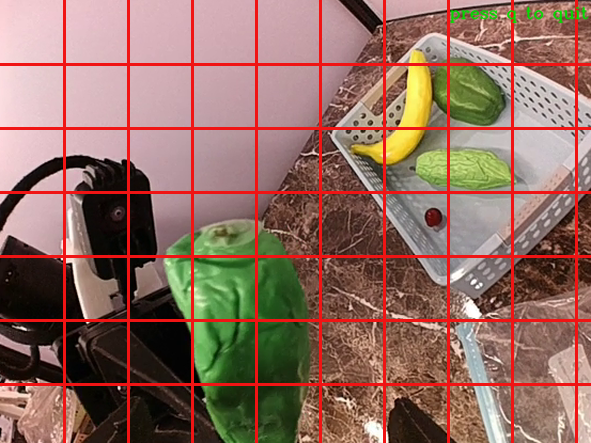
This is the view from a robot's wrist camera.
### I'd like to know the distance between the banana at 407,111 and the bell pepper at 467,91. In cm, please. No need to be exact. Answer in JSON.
{"estimate_cm": 8}

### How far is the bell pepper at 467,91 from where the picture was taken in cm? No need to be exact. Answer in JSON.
{"estimate_cm": 38}

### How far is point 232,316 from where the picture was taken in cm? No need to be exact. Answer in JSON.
{"estimate_cm": 7}

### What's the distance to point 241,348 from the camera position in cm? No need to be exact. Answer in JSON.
{"estimate_cm": 7}

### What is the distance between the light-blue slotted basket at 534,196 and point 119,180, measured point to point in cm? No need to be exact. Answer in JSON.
{"estimate_cm": 28}

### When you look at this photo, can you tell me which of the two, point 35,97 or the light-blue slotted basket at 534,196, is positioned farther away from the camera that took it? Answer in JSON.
{"estimate": "point 35,97"}

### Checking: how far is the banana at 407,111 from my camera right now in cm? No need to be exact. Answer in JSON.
{"estimate_cm": 42}

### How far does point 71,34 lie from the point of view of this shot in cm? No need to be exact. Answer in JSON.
{"estimate_cm": 48}

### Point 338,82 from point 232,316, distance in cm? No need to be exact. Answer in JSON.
{"estimate_cm": 77}

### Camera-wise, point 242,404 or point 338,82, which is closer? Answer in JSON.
{"estimate": "point 242,404"}

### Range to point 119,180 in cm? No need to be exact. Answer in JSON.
{"estimate_cm": 15}

